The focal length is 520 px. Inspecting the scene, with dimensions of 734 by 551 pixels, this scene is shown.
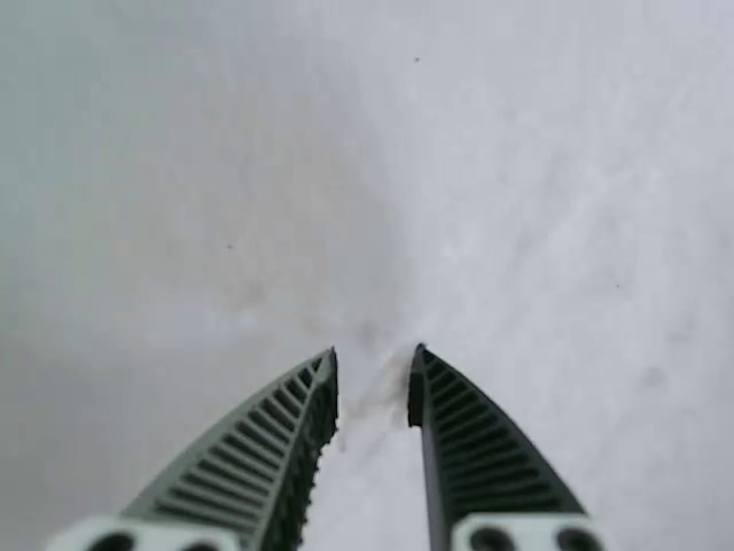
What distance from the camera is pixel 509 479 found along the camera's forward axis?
88mm

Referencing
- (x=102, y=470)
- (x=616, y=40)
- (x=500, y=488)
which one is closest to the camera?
(x=500, y=488)

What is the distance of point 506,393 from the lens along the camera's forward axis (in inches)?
5.17

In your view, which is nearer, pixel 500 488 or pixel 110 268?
pixel 500 488

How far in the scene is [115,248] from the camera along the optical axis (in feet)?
0.406

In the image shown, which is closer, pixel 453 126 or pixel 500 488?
pixel 500 488

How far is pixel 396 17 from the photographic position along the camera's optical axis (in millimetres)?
112

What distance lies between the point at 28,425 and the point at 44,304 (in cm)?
3.4

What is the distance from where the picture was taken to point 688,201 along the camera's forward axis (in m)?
0.118

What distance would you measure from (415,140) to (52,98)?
81 mm

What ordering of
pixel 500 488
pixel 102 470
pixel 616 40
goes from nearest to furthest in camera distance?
pixel 500 488, pixel 616 40, pixel 102 470

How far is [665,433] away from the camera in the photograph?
0.134m

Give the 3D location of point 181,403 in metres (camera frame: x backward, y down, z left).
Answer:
(-0.134, 0.034, 0.044)

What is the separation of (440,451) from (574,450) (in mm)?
59

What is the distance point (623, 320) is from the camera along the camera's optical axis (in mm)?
126

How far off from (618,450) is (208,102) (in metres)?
0.132

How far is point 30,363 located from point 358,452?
0.281 feet

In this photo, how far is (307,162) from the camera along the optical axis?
0.119 meters

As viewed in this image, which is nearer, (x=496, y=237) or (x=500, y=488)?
(x=500, y=488)

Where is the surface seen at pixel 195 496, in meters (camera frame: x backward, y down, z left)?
(-0.084, 0.036, 0.025)

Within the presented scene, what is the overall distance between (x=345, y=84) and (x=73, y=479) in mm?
123

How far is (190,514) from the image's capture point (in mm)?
81

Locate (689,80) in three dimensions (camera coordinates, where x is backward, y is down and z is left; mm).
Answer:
(-112, -40, -72)
